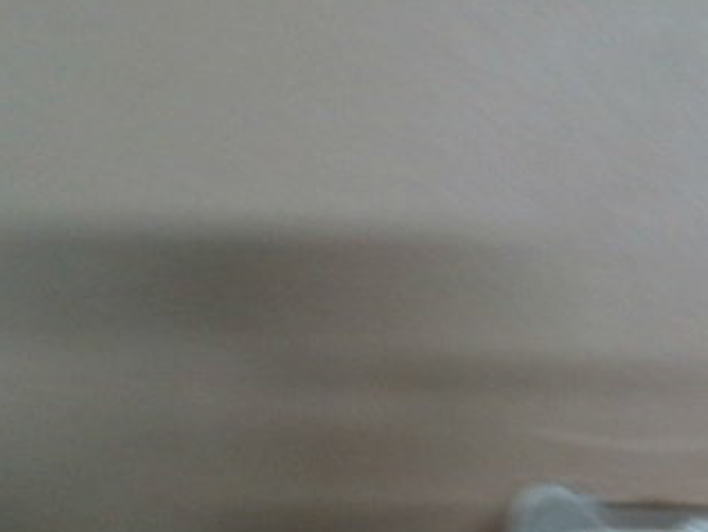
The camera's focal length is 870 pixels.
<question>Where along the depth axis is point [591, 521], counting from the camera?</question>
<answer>Its depth is about 232 millimeters.</answer>
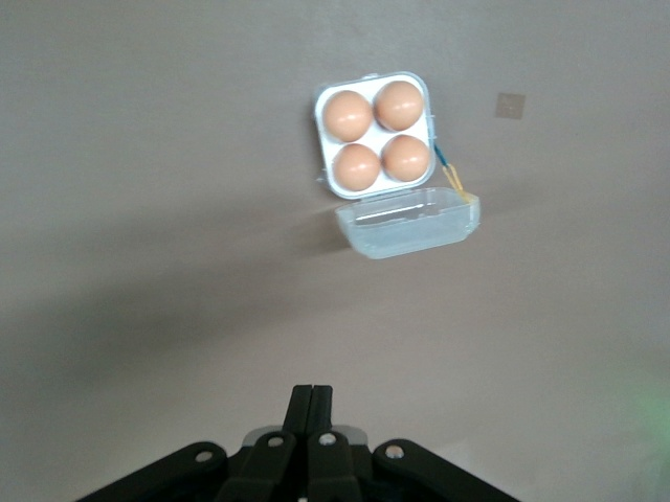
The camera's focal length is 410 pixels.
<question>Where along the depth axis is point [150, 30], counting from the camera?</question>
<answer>Its depth is about 336 millimeters.</answer>
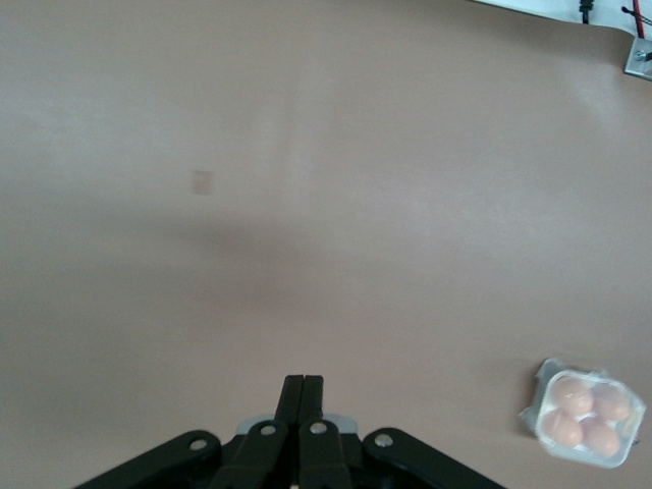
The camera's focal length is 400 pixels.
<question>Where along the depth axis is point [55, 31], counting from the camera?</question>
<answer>Its depth is about 473 millimeters.</answer>
